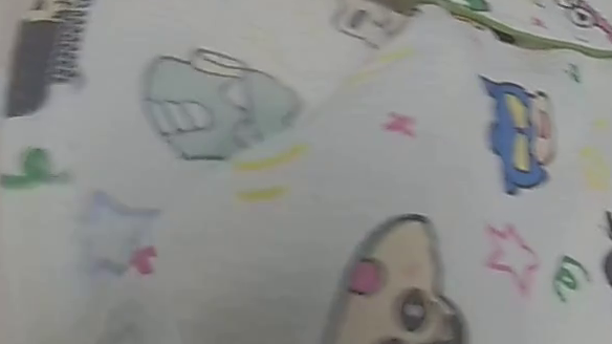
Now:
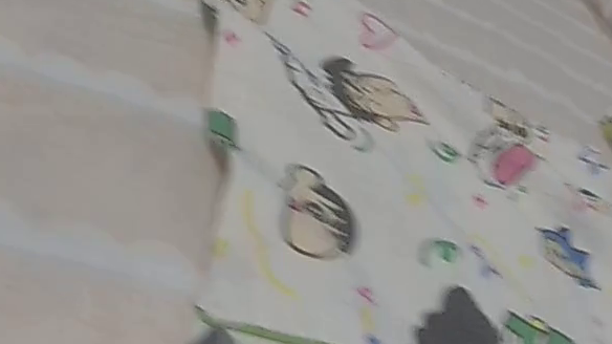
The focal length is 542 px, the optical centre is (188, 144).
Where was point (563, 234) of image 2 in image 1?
out of view
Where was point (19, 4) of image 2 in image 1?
out of view
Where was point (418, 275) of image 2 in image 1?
out of view
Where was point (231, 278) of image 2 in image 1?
out of view
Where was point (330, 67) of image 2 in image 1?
out of view
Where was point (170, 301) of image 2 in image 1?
out of view
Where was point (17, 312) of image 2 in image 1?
out of view
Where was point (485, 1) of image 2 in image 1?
out of view
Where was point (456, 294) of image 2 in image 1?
out of view
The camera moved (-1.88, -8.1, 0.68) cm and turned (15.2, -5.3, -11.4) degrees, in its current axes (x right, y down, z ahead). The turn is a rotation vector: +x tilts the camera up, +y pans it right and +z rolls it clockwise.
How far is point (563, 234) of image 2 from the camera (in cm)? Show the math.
Match in image 1: out of view, so can't triangulate
Depth ~ 26.7 cm
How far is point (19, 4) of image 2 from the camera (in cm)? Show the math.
Match in image 1: out of view, so can't triangulate
Depth ~ 23.1 cm
